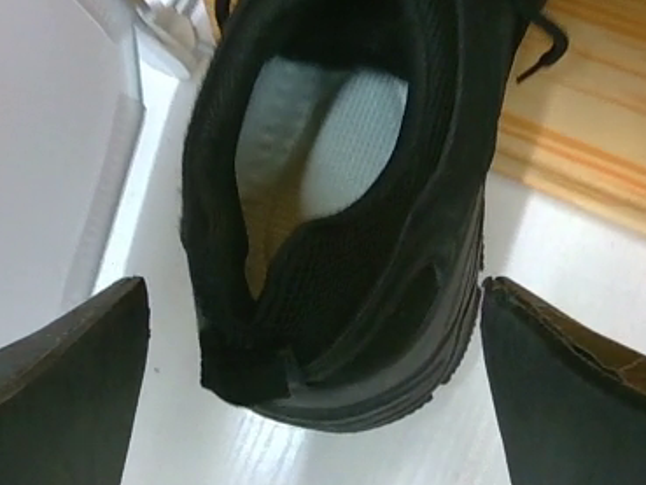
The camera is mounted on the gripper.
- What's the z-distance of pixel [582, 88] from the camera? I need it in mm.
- That's 239 mm.
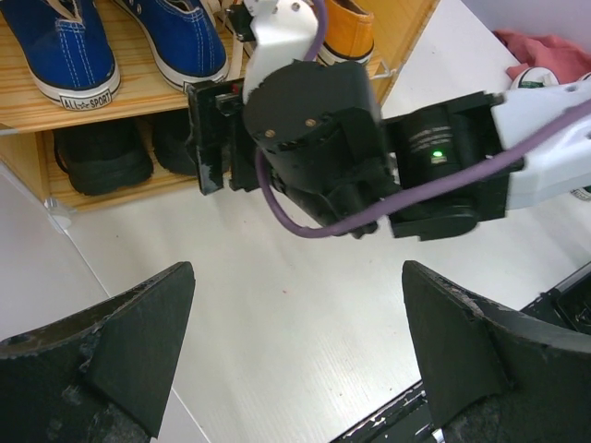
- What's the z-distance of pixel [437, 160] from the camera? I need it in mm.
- That's 207 mm.
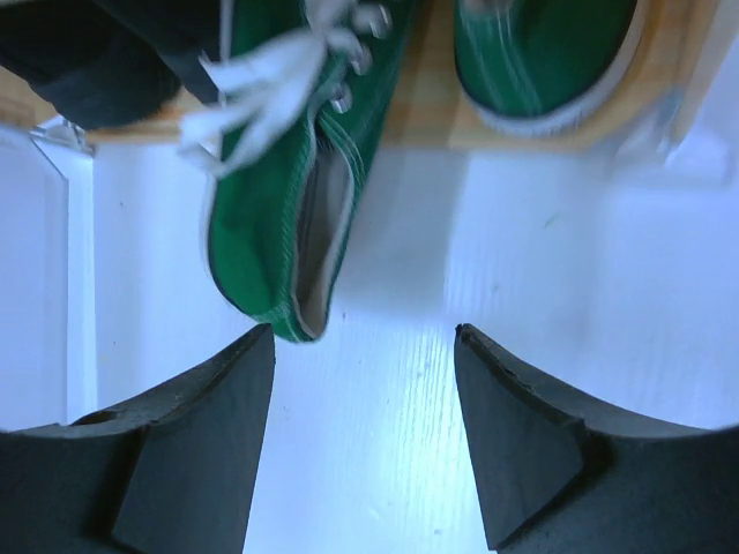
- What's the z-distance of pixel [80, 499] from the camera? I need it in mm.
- That's 53 mm.
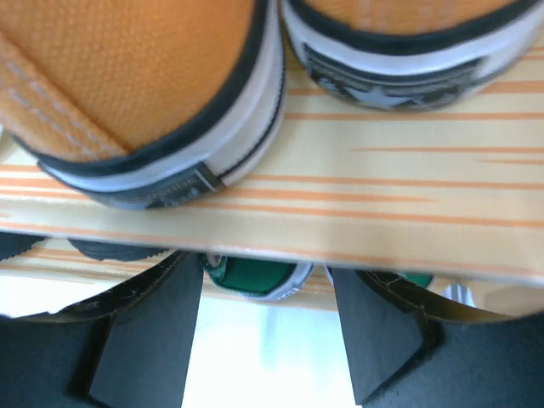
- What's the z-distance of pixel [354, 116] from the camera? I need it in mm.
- That's 88 mm.
